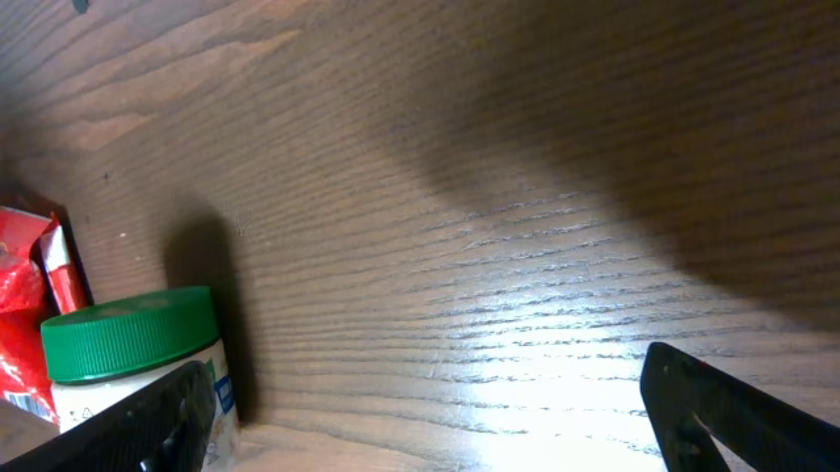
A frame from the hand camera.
How far are the pincers' tips from the jar? Give it in centimetres. Use a full sentence.
From the end effector fingertips to the jar it is 13.6 centimeters.
